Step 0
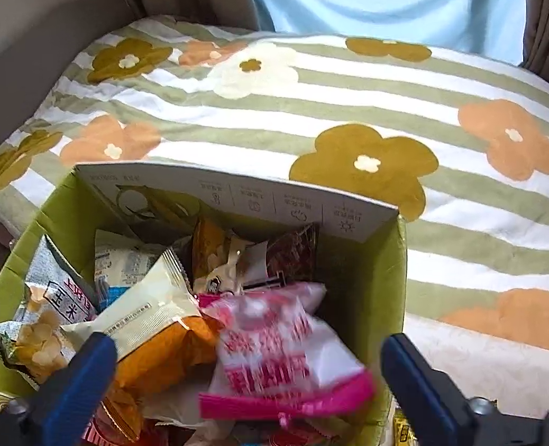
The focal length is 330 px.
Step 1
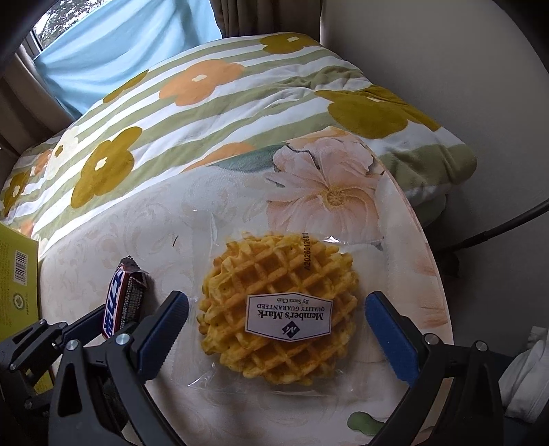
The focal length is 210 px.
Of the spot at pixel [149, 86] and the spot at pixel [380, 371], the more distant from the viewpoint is the spot at pixel [149, 86].
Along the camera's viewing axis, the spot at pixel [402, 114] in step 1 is 30.1 centimetres out.
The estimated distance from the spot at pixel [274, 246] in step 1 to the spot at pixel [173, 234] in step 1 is 8.1 centimetres.
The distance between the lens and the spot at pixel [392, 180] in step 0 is 58.5 centimetres.
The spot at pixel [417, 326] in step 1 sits 10.1 centimetres from the camera.
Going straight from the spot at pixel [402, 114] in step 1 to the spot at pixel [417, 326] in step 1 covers 38.5 centimetres.
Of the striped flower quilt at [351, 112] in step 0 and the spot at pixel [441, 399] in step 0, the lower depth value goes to the spot at pixel [441, 399] in step 0.
